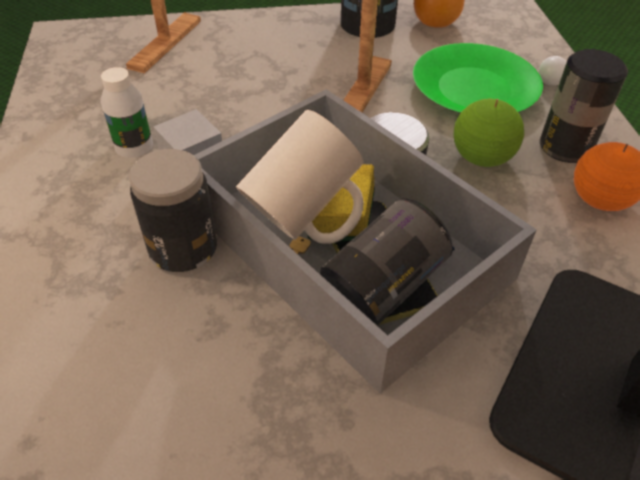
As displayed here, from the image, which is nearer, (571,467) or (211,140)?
(571,467)

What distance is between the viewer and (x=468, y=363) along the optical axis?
0.572m

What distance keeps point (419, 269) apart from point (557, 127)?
1.016ft

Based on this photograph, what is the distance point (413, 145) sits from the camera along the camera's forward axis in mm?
728

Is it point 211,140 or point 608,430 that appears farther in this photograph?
point 211,140

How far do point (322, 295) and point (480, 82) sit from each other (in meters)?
0.482

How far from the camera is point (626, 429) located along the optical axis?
1.706 feet

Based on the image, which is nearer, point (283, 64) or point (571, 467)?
point (571, 467)

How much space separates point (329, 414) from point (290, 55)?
575 mm

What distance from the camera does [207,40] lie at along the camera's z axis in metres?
0.946

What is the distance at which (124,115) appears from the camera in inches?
28.16

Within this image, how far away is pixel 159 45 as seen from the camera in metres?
0.912

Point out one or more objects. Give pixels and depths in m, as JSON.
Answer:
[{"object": "plate", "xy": [476, 76], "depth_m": 0.881}, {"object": "mug", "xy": [305, 178], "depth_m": 0.566}]

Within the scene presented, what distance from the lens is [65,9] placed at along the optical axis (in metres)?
2.768

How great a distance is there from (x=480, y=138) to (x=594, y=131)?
140 millimetres

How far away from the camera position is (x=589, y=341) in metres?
0.578

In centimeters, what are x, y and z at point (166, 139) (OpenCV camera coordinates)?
(-17.3, -11.3, 69.7)

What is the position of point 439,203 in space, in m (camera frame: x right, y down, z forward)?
(0.128, -0.039, 0.663)
